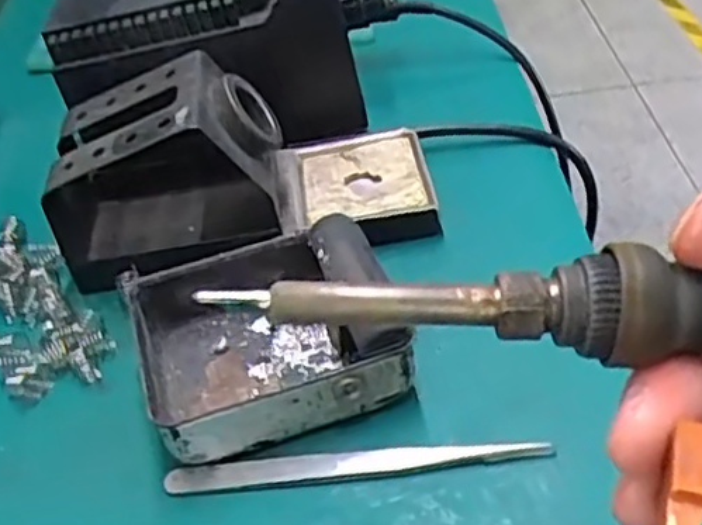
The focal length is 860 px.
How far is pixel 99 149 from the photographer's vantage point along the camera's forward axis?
0.348 metres

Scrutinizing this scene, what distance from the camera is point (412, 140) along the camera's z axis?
41.6 cm

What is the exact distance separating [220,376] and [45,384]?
6.8cm

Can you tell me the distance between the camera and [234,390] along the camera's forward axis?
32.2cm

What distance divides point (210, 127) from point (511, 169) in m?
0.166

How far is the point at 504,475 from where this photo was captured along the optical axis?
0.281 m

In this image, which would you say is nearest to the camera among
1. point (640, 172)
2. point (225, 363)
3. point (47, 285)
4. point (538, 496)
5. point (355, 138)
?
point (538, 496)

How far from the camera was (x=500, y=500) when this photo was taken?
0.899 ft

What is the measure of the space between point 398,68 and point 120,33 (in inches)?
6.40

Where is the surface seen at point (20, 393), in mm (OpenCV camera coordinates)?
(-127, 50, 331)

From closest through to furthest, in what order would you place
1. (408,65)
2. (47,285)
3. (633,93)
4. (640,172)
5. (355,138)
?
1. (47,285)
2. (355,138)
3. (408,65)
4. (640,172)
5. (633,93)

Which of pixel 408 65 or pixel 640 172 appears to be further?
pixel 640 172

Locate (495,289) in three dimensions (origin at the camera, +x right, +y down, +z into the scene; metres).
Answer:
(0.027, 0.005, 0.160)

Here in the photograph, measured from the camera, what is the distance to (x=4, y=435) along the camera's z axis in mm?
318

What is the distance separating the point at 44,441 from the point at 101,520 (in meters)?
0.046

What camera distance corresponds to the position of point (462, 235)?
1.503ft

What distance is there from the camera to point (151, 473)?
0.296m

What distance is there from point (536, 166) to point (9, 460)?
278 millimetres

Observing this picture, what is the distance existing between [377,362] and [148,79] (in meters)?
0.176

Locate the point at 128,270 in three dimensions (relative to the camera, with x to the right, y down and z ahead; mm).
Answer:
(-95, 4, 367)

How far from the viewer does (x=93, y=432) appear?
12.37 inches

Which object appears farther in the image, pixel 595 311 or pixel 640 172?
pixel 640 172

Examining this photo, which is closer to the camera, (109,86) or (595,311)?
(595,311)
